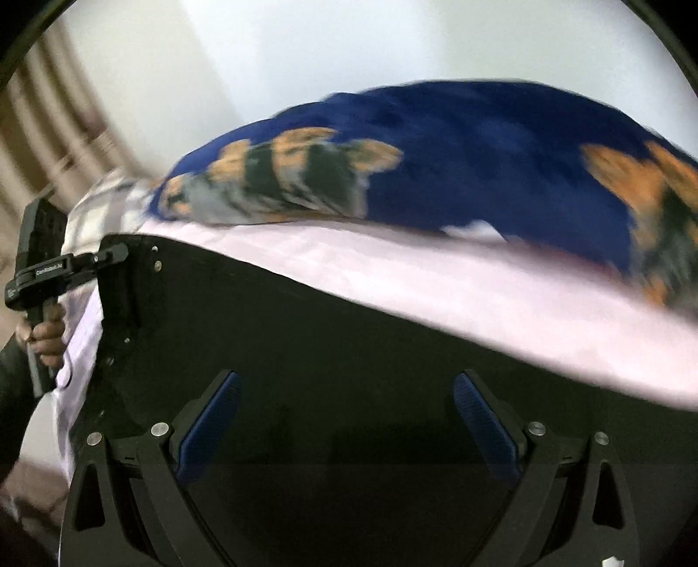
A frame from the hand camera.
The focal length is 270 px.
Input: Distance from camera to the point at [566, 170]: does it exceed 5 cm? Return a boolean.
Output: True
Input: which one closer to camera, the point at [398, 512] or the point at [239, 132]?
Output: The point at [398, 512].
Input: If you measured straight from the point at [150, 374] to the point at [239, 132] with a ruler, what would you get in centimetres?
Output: About 27.2 cm.
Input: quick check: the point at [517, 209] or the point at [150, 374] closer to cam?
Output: The point at [517, 209].
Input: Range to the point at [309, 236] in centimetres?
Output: About 25.2 cm.
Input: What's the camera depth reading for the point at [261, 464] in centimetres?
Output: About 14.5 cm.
